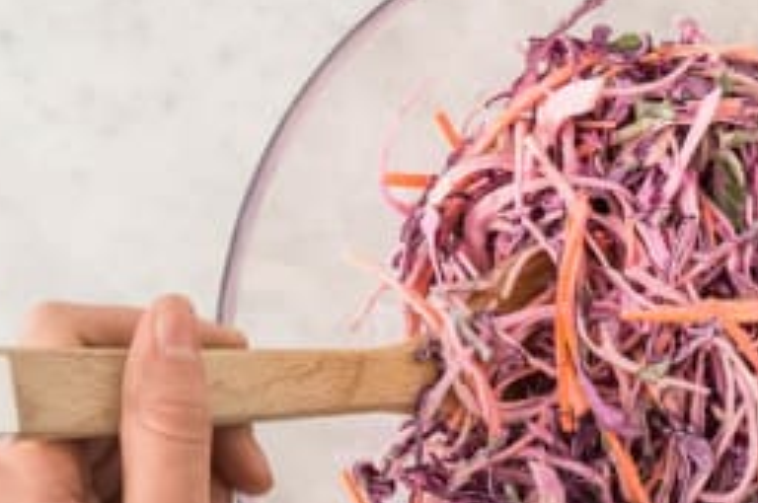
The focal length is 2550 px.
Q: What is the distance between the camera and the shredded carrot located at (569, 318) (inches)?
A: 26.1 inches
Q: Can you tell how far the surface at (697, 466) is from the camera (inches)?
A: 26.1 inches
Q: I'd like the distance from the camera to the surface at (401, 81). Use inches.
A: 28.9 inches
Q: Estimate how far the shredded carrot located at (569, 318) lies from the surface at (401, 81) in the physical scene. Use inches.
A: 4.4 inches
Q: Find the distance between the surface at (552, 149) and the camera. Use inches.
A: 26.6 inches
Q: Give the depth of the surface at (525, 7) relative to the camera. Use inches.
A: 29.2 inches
